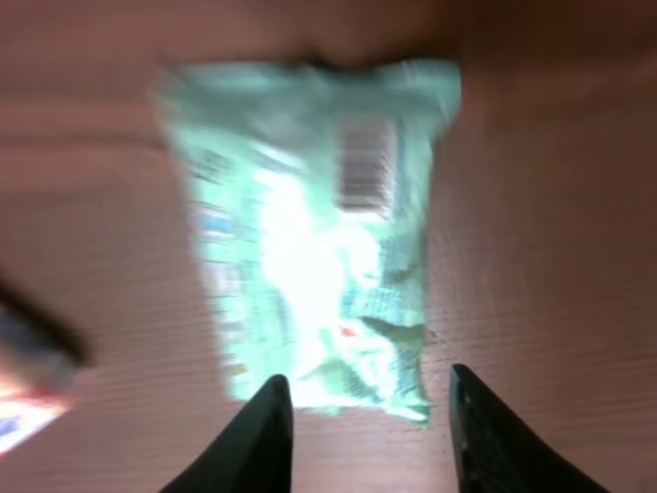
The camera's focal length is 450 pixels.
What's the range from the camera to the spot at pixel (259, 107)? Use a full sentence. The estimated depth of the spot at pixel (259, 107) from the camera is 14.2 centimeters.
What depth does the camera see the spot at pixel (522, 88) at? Use a full sentence. From the viewpoint of this photo, the spot at pixel (522, 88) is 13.5 centimeters away.
Camera-to-spot at pixel (531, 192) range? Use a full sentence. Relative to the camera, the spot at pixel (531, 192) sits at a depth of 15.1 centimeters.
Which of the spot at pixel (571, 334) or the spot at pixel (159, 30) is the shorter distance from the camera? Use a full sentence. Looking at the spot at pixel (571, 334) and the spot at pixel (159, 30), what sits nearer the lens is the spot at pixel (159, 30).
